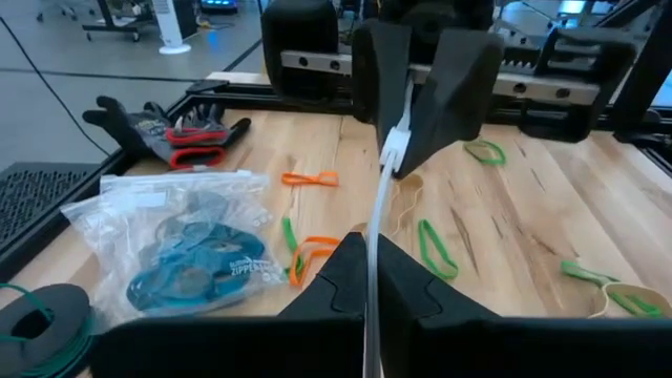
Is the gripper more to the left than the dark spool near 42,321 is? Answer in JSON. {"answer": false}
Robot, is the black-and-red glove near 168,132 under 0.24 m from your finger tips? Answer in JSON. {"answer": false}
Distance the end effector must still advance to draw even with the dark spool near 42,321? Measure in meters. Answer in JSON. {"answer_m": 0.103}
